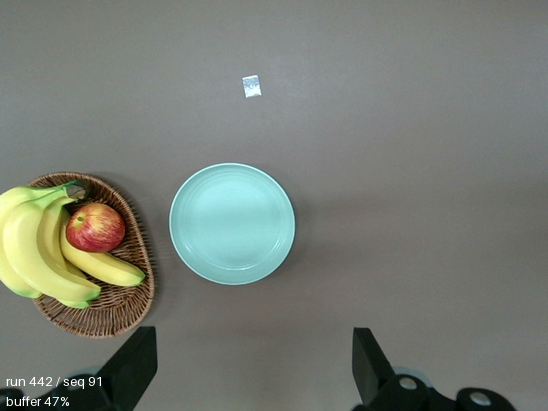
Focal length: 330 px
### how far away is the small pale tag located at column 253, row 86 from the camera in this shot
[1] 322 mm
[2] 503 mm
[2]

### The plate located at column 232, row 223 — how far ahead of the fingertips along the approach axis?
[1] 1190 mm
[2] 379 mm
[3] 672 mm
[2]

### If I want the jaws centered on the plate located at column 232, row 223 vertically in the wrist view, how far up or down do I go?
up by 7 mm

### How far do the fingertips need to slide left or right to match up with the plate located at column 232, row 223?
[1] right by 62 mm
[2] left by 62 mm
[2]

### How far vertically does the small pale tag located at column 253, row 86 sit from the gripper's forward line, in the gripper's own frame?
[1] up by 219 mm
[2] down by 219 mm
[1]

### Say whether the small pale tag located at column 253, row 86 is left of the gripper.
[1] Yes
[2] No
[1]

